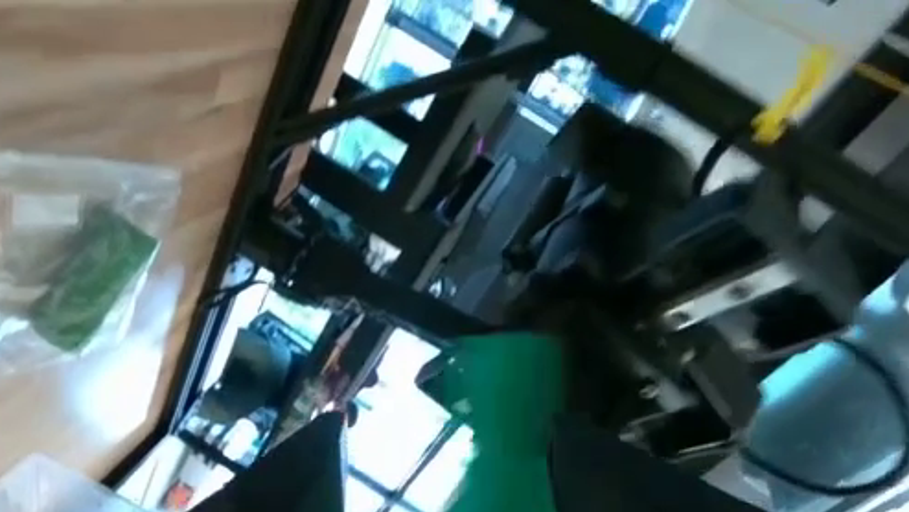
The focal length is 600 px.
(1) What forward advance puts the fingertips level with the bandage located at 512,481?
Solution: Looks like 5.6 cm.
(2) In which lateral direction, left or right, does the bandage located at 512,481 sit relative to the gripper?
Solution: That's right.
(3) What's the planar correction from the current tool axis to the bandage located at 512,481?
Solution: Go 2.4 cm to the right and 4.9 cm down.
